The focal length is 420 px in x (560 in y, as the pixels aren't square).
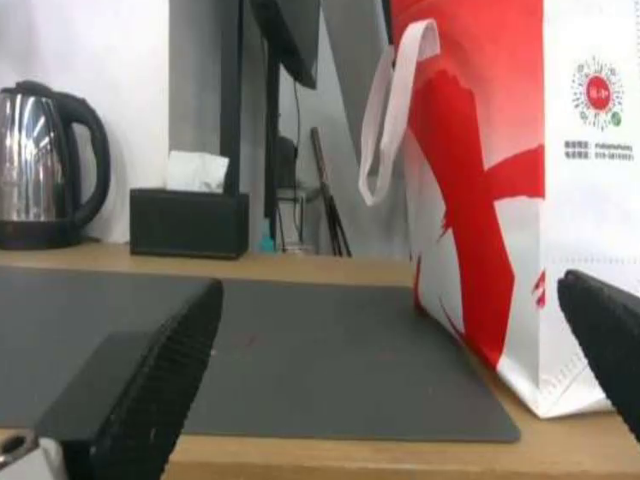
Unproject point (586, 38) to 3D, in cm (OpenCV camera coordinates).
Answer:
(20.0, -11.4, 29.4)

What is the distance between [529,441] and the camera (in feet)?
0.93

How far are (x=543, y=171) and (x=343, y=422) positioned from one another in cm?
20.4

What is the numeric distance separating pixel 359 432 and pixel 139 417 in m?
0.23

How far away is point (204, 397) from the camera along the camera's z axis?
0.34 meters

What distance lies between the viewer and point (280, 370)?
38.8 centimetres

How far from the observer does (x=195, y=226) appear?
0.82 meters

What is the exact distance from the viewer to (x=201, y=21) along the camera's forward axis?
104.8 centimetres

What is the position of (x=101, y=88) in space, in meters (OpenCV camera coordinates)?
(-0.463, -0.243, 0.931)

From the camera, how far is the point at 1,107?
80.8 cm

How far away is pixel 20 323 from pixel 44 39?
641mm

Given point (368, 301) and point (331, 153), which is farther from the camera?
point (331, 153)

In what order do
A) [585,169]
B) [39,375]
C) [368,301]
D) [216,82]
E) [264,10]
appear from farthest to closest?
[216,82] > [264,10] > [368,301] > [39,375] > [585,169]

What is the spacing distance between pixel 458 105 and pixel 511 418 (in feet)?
0.63

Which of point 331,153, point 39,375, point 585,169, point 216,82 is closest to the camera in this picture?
point 585,169

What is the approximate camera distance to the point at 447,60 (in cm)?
33.6

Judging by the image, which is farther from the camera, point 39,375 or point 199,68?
point 199,68

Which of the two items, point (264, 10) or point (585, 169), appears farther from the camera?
point (264, 10)

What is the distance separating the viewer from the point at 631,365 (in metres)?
0.09

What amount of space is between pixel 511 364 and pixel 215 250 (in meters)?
0.63

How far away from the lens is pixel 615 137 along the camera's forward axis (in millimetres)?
296

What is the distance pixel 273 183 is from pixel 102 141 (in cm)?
58.7

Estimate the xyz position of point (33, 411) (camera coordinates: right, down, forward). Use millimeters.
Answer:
(-206, 93, 319)
